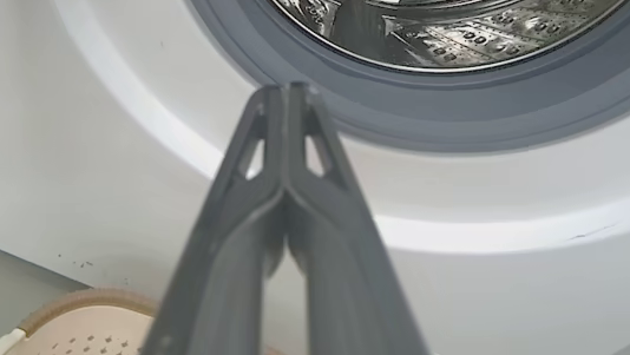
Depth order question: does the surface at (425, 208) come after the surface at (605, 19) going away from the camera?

Yes.

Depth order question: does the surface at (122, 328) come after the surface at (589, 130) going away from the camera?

Yes.

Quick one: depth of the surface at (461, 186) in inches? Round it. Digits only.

17

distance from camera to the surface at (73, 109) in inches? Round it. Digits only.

16

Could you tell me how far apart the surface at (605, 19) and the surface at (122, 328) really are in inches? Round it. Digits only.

17

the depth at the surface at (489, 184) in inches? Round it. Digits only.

17

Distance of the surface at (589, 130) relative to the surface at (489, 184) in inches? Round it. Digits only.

3

